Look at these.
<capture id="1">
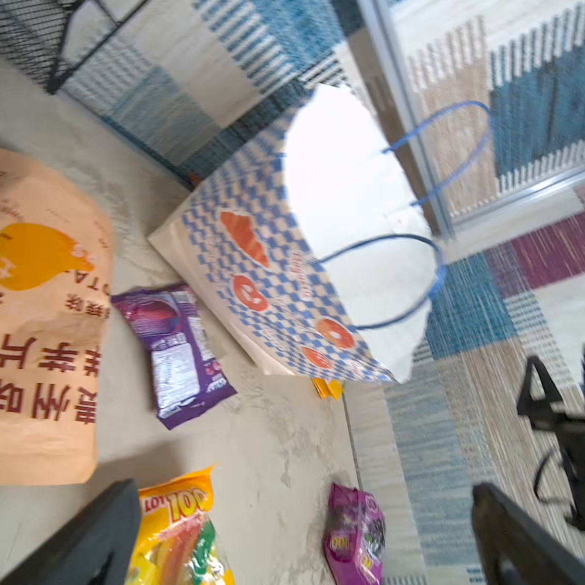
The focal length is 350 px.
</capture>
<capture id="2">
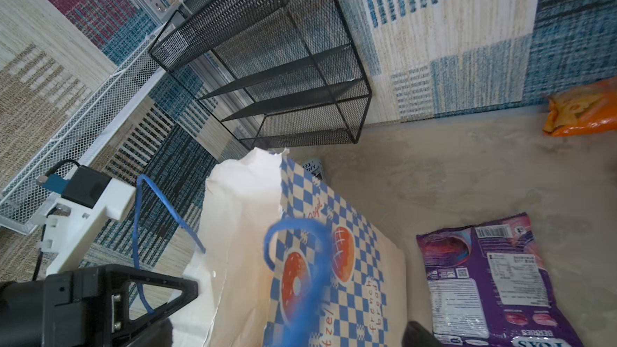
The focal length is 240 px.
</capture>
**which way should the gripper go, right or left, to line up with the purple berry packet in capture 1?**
left

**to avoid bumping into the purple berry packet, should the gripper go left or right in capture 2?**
left

